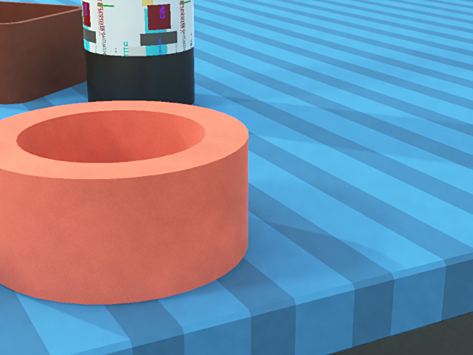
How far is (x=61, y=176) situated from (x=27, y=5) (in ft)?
1.370

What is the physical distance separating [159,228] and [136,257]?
1.3cm

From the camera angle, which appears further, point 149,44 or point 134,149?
point 149,44

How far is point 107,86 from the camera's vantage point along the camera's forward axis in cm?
54.5

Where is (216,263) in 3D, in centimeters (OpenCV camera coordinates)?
(-0.7, 3.3, 31.1)

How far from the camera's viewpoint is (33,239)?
0.952 feet

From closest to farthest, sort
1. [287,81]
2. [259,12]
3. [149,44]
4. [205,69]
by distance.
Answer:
1. [149,44]
2. [287,81]
3. [205,69]
4. [259,12]

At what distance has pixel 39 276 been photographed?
0.294 meters

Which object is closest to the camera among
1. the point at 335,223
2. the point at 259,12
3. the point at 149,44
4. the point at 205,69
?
the point at 335,223

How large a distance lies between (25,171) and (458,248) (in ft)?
0.591

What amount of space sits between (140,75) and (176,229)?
0.263m

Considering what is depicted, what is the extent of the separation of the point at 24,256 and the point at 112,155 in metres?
0.089

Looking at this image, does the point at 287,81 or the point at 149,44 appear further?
the point at 287,81

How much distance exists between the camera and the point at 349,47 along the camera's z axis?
78.2 cm

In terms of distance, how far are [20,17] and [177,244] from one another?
0.431m

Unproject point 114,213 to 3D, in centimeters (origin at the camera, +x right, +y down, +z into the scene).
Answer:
(-4.3, 1.2, 28.2)

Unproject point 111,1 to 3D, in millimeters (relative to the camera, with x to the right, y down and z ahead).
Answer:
(-80, -114, 523)

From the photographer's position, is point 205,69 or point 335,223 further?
point 205,69

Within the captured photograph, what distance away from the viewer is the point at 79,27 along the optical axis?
2.047ft

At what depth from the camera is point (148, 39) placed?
530mm

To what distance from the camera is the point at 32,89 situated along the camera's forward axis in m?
0.581

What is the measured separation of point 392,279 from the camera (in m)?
0.319

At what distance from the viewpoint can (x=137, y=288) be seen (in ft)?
0.963
